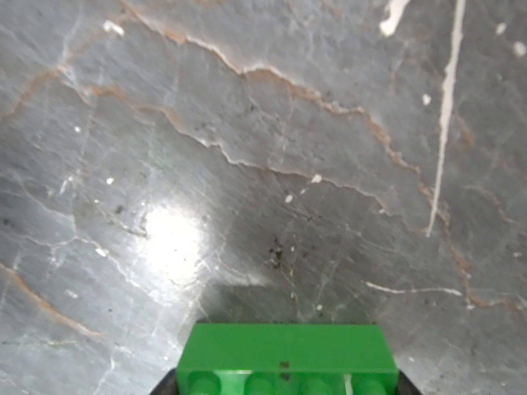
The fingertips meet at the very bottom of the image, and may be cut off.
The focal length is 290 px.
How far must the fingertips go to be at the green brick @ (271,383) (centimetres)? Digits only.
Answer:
1.6
